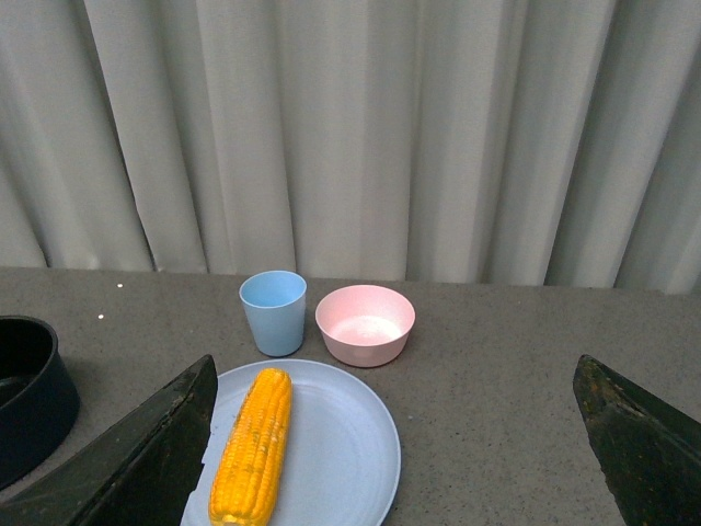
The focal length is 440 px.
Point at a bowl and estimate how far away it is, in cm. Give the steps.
Location: (364, 320)
Edges: (319, 326), (412, 326)
Apparent span = 412 − 319 = 93 px
Physical span ≈ 11.4 cm
Distance from the camera = focal length × physical span ÷ apparent span = 440 × 11.4 ÷ 93 = 53.9 cm
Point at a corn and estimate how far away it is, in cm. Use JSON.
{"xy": [246, 481], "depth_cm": 33.3}
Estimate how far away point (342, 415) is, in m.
0.442
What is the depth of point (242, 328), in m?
0.579
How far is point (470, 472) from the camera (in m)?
0.395
